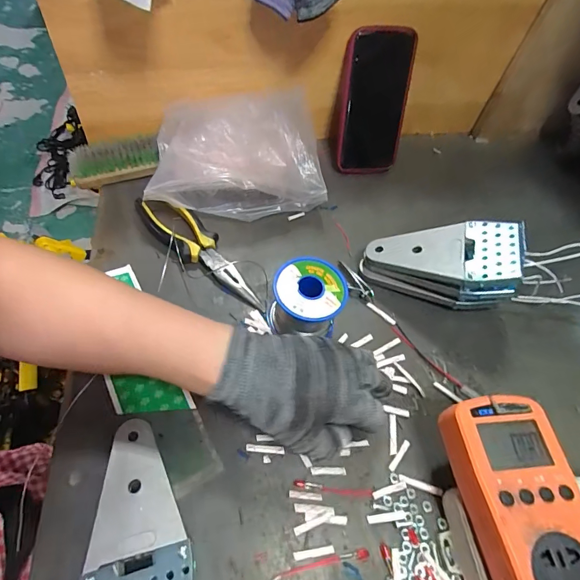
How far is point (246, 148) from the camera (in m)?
0.43
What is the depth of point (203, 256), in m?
0.41
